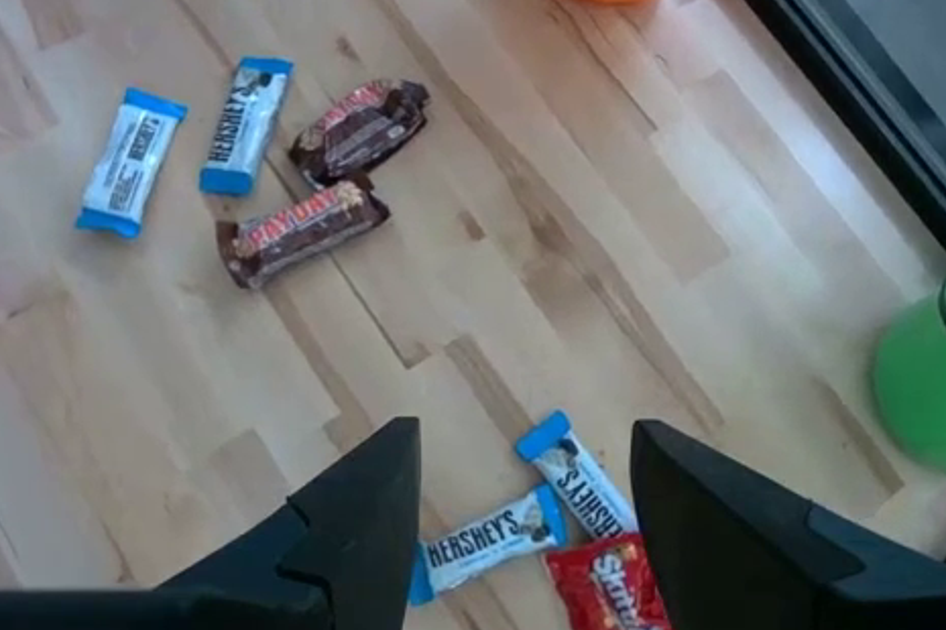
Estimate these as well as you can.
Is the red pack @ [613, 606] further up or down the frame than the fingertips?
down
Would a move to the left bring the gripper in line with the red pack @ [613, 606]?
nope
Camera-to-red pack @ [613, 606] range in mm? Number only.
352
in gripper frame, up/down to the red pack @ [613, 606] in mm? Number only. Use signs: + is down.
+200
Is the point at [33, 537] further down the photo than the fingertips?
yep
